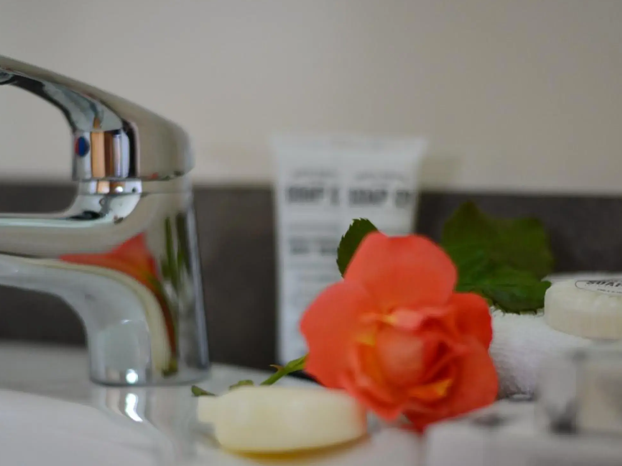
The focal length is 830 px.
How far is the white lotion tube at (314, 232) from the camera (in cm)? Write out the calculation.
Opposite edges: (284, 134), (284, 363)
Actual size: about 14.9 cm
Size in pixels = 363 - 134 = 229 px
Depth = focal length * actual size / size in pixels = 830 * 14.9 / 229 = 54.0 cm
